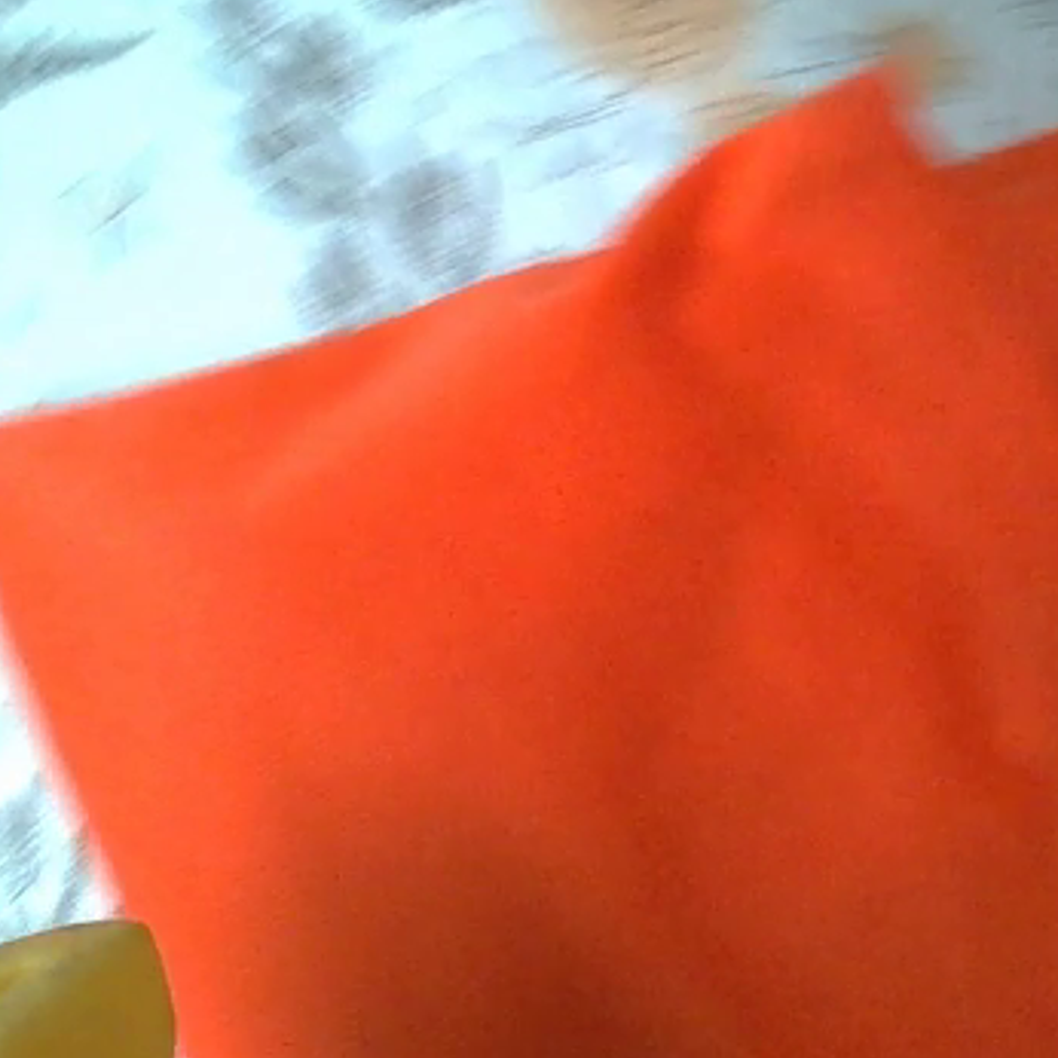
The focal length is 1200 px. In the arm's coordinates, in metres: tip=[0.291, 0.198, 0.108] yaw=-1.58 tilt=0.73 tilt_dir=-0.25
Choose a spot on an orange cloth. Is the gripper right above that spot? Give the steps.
Orange cloth: pixel (662, 704)
Going straight down, the gripper lands at: (558, 923)
Error right in the image ~ 0.014 m
Error up in the image ~ 0.028 m
Image right, in the arm's axes = (cos(yaw), sin(yaw)) = (cos(-1.58), sin(-1.58)) = (-0.009, -1.000)
Image up, in the arm's axes = (-sin(yaw), cos(yaw)) = (1.000, -0.009)
Move = error right * image right + error up * image up = 0.014 * (-0.009, -1.000) + 0.028 * (1.000, -0.009) = (0.028, -0.014) m
Goal = tip + move = (0.291, 0.198) + (0.028, -0.014) = (0.319, 0.184) m
Length of the move = sqrt(0.028**2 + (-0.014)**2) = 0.031 m
Lined up (within 0.02 m)? 0.031 >= 0.02, so no
